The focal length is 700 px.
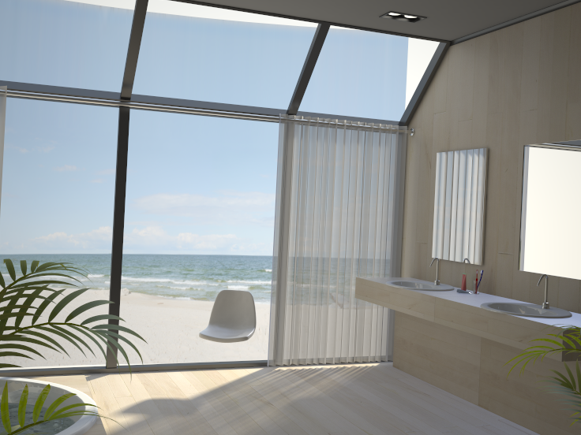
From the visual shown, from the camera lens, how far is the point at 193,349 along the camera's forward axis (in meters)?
15.9

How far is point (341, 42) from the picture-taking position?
636 inches

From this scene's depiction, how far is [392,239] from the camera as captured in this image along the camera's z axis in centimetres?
611

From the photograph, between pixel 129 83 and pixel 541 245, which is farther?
pixel 129 83

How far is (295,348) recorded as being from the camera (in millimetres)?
5848

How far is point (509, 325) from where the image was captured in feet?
13.4

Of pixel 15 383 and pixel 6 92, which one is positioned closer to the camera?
pixel 15 383

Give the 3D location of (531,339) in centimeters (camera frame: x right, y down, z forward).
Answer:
(134, 68, 390)

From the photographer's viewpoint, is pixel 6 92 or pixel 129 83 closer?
pixel 6 92

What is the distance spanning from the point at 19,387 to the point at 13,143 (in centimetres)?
1120

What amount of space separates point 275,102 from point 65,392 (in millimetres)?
12378

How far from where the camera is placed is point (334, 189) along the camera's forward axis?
5948mm

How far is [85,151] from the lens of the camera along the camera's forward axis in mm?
15155

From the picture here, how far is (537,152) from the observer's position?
468 centimetres

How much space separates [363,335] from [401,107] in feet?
36.0

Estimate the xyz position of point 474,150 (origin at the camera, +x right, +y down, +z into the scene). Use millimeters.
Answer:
(1397, -506, 5279)

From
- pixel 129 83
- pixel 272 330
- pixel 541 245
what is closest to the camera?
pixel 541 245

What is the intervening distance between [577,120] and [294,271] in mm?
2509

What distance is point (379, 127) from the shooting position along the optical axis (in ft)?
19.8

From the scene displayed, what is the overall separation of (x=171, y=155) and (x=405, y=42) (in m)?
6.02

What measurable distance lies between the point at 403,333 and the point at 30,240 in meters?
11.0

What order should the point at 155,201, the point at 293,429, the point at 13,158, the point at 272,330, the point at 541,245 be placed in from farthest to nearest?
the point at 155,201, the point at 13,158, the point at 272,330, the point at 541,245, the point at 293,429

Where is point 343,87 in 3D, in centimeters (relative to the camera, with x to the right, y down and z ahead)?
(124, -302, 1617)
